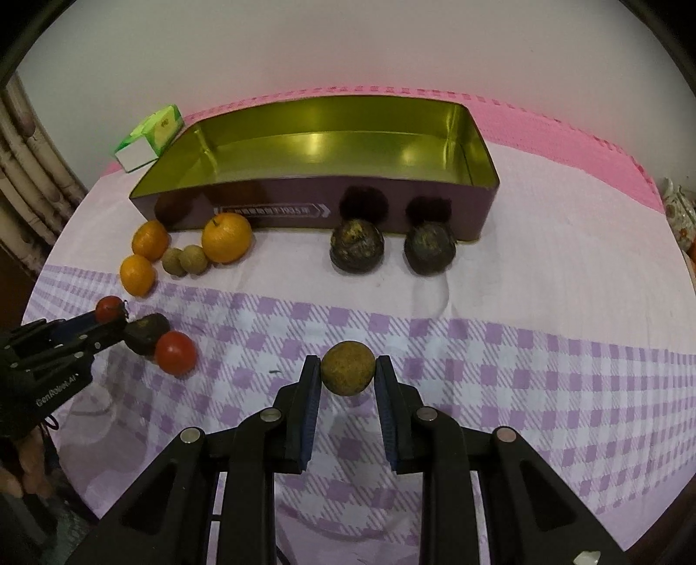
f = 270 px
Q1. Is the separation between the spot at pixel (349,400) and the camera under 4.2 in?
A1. No

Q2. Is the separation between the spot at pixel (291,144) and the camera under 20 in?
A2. Yes

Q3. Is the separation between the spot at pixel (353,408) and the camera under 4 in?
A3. No

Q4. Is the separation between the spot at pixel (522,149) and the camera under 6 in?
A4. No

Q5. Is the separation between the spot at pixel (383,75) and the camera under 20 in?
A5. Yes

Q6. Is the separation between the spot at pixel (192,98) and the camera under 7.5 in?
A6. No

